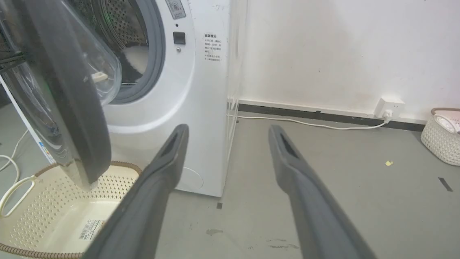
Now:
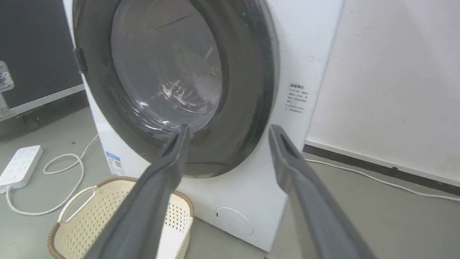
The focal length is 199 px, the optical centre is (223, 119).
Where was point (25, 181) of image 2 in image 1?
out of view
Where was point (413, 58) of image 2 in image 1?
[321, 13]
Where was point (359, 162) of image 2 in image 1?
[291, 111]
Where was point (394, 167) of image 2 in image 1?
[318, 111]
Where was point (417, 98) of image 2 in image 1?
[328, 48]
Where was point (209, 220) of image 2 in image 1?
hidden
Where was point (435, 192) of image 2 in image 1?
[350, 125]
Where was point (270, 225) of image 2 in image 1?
[216, 172]
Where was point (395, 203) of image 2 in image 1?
[321, 139]
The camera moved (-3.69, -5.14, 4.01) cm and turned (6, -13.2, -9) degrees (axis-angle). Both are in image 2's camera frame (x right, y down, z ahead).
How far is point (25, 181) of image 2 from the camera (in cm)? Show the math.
Match in image 1: out of view, so can't triangulate
Depth ≈ 71.1 cm
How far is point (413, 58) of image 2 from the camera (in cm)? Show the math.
Match in image 1: (321, 13)
Lens distortion: too large to triangulate
Depth ≈ 62.0 cm
